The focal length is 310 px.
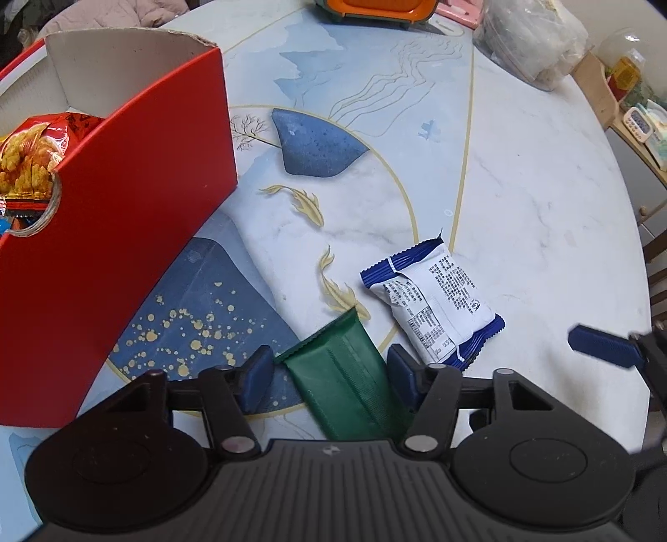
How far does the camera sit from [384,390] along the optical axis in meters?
0.15

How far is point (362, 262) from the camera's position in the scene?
0.19 metres

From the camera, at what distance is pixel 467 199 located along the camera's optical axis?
23.0 cm

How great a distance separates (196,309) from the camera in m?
0.17

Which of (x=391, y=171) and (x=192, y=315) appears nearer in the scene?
(x=192, y=315)

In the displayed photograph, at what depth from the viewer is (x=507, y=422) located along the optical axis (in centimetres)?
6.0

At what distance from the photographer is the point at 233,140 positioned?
0.726 ft

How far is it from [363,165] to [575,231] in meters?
0.23

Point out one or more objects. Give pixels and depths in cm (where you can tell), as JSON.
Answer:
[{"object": "green snack packet", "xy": [346, 375], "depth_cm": 15.8}, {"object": "red chips bag", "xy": [29, 159]}, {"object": "red cardboard box", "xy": [125, 250], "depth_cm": 12.9}]

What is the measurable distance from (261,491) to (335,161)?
8.61 inches

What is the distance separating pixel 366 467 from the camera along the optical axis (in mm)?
55

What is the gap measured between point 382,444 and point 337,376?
9.8 cm

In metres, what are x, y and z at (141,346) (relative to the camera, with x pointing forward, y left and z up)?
(0.155, 0.109, -0.040)

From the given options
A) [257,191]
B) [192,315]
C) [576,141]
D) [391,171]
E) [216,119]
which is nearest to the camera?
[216,119]

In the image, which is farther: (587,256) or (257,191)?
(587,256)

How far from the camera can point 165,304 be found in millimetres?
167

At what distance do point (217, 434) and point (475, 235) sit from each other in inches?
8.48

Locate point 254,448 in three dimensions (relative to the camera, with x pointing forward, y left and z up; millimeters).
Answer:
(60, 17, -38)
